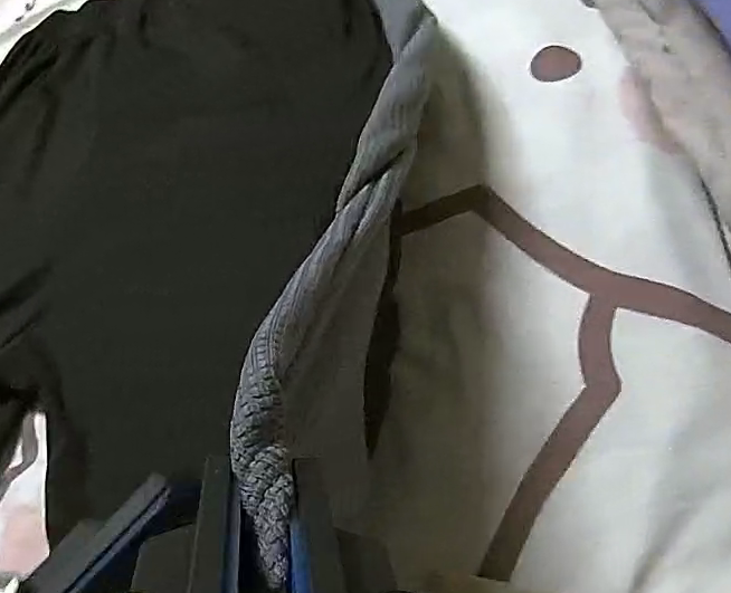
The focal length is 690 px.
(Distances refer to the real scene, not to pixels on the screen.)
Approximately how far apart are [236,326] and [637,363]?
15.7 centimetres

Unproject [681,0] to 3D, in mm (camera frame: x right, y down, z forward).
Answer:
(97, -86, 176)

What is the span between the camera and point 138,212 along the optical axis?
34.0cm

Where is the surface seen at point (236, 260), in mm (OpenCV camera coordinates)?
(-56, -16, 296)

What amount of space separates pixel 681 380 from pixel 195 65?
0.309 meters

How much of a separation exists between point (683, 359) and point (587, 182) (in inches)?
3.14

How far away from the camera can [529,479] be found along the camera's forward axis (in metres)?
0.209

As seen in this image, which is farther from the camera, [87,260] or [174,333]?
[87,260]

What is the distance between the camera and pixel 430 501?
0.218 m

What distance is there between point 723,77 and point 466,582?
15.7 centimetres

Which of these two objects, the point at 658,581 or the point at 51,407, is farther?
the point at 51,407

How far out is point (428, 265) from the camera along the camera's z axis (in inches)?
10.43

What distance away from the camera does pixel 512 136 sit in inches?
10.90

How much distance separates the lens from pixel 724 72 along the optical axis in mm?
159

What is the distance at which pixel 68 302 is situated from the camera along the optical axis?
32.9cm

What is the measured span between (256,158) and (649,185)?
18.0 centimetres

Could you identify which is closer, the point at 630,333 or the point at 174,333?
the point at 630,333

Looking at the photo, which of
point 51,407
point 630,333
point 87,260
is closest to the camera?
point 630,333

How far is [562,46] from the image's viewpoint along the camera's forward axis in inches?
11.38

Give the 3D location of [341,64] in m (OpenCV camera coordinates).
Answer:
(-0.010, -0.114, 0.325)

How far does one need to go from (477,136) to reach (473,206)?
3.6cm

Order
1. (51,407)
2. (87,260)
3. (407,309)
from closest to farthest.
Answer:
(407,309) → (51,407) → (87,260)

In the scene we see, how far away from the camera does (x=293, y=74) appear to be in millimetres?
337
